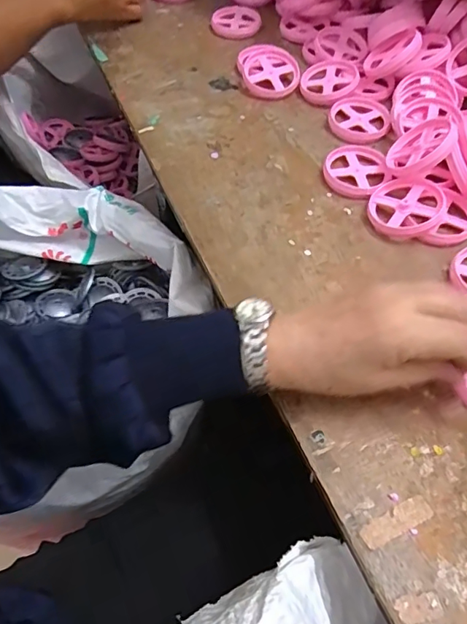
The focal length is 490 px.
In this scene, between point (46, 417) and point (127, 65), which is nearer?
point (46, 417)

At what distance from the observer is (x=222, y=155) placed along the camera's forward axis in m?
0.498

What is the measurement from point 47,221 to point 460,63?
51.3cm

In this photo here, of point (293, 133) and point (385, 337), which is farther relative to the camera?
point (293, 133)

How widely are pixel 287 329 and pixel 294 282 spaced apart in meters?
0.104

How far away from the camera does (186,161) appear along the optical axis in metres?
0.495

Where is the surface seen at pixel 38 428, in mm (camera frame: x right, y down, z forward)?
(-120, 72, 300)

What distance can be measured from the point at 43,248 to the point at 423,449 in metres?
0.512

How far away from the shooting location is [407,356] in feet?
0.918

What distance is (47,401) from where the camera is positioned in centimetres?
29.7

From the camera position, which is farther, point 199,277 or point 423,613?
point 199,277

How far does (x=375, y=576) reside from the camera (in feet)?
0.923

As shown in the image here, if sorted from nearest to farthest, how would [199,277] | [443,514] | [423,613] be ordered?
[423,613], [443,514], [199,277]

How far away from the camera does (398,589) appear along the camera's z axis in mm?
277

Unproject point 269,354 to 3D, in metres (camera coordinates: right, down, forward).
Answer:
(0.023, 0.027, 0.304)

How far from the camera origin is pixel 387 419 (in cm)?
33.6

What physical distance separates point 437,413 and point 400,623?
0.435 feet

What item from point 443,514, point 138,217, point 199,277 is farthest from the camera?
point 138,217

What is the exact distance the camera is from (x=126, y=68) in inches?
22.93

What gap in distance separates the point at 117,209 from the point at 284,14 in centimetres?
35.3

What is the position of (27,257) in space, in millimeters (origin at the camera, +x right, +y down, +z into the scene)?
(-267, -71, 632)

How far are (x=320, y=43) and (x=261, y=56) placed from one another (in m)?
0.089

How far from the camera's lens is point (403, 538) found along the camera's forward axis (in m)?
0.292
